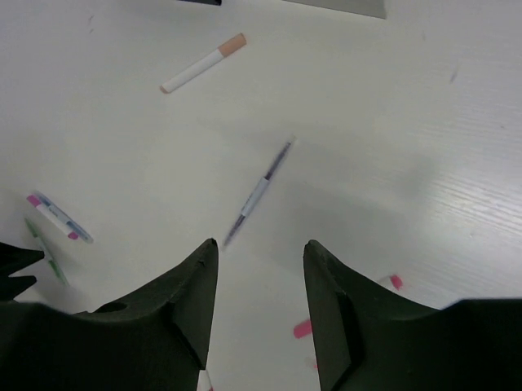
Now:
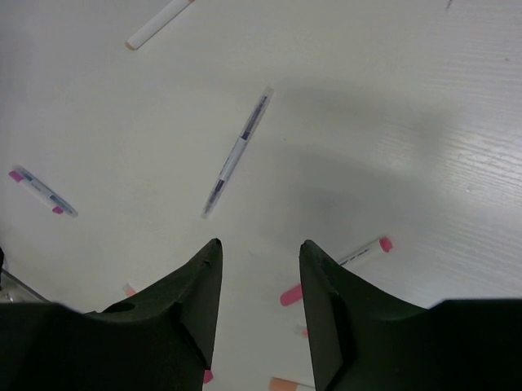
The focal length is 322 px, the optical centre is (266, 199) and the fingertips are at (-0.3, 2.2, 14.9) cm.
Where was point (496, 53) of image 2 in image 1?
[493, 121]
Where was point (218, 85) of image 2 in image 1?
[244, 130]
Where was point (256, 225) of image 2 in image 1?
[273, 259]
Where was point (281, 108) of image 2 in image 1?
[303, 154]
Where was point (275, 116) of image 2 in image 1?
[296, 161]
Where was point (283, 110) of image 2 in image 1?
[304, 156]
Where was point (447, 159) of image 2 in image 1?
[451, 207]
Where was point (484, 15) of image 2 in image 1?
[483, 90]
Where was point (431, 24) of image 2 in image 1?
[437, 93]
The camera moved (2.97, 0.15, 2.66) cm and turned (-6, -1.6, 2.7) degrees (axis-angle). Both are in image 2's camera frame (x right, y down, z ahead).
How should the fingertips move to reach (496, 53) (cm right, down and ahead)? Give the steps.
In image 1: (493, 121)
Lens distortion: small
With the camera's turn undone = (493, 121) rotated by (6, 1.6, -2.7) degrees = (510, 71)
Shift in y = 71 − 53 = 18 px
Pixels from centre = 71 − 199 = -128 px
Depth = (focal length × move down − pixels from centre × move ahead) / shift = (322 × 0.15 − (-128) × 2.66) / 18 = (48.3 − (-340.48)) / 18 = 388.78 / 18 = 21.6 cm
Right of the camera ≈ 15.6 cm
Down from the camera ≈ -10.0 cm
From the fingertips = (right, down, depth) − fingertips = (15.6, -10.0, 21.6) − (-0.3, 2.2, 14.9) = (15.9, -12.2, 6.7) cm
If I closed now, would that point be between the fingertips? no
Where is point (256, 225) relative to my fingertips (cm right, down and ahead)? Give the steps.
In image 1: (273, 259)
Lens distortion: small
With the camera's turn undone = (273, 259) rotated by (6, 1.6, -2.7) degrees = (284, 224)
Shift in x = 284 − 256 = 28 px
Pixels from centre = 284 − 266 = 18 px
Depth = (focal length × move right − pixels from centre × move ahead) / shift = (322 × 2.97 − 18 × 2.66) / 28 = (956.34 − 47.88) / 28 = 908.46 / 28 = 32.4 cm
Right of the camera = (x − centre x) × depth / focal length = (256 − 266) × 32.4 / 322 = -1.0 cm
Down from the camera = (y − centre y) × depth / focal length = (225 − 199) × 32.4 / 322 = 2.6 cm
From the fingertips = (right, down, depth) − fingertips = (-1.0, 2.6, 32.4) − (-0.3, 2.2, 14.9) = (-0.7, 0.4, 17.5) cm
If I closed now, would that point be between the fingertips? no
